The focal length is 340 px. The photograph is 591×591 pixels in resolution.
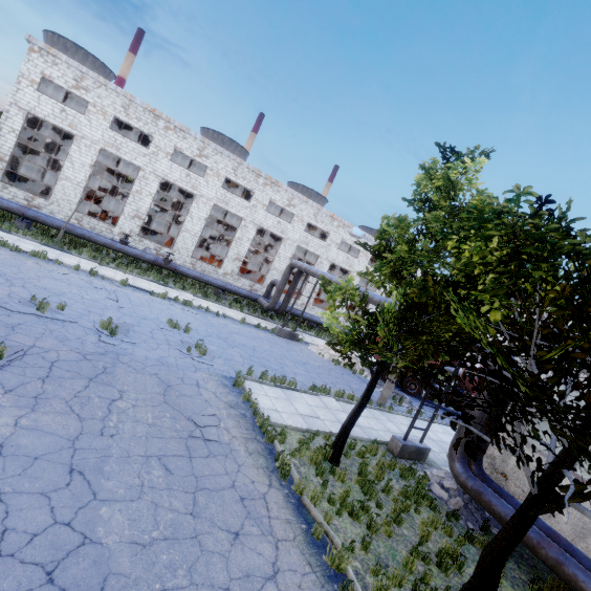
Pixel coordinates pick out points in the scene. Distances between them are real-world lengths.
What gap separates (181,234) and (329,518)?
25492 millimetres

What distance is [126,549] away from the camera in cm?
529

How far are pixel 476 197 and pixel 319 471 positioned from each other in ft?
28.1

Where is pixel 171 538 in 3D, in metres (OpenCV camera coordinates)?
(-2.08, 4.07, 5.79)

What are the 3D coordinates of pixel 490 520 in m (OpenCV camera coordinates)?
(6.51, 7.47, 11.30)

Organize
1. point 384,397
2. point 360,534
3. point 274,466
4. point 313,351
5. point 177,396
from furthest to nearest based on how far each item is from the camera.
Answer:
point 313,351, point 384,397, point 177,396, point 274,466, point 360,534

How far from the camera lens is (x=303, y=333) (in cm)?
2834

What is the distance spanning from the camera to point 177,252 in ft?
94.8

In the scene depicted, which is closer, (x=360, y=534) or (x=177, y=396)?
(x=360, y=534)

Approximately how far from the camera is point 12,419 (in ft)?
21.9

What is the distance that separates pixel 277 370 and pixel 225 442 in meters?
7.46

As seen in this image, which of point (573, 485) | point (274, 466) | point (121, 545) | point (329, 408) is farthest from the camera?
point (329, 408)

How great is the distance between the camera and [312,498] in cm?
814

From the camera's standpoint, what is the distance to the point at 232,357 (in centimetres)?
1534

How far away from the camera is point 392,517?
847 cm

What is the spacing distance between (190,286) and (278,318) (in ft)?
27.4

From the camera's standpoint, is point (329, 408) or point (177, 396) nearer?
point (177, 396)

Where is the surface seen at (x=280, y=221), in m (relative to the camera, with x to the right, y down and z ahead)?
(-1.43, -7.10, 32.00)

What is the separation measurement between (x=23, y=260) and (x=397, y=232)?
1665 cm

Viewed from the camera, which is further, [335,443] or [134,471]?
[335,443]

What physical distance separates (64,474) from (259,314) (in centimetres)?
2119

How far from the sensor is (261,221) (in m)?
31.2

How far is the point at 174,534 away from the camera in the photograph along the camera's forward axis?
5867 mm
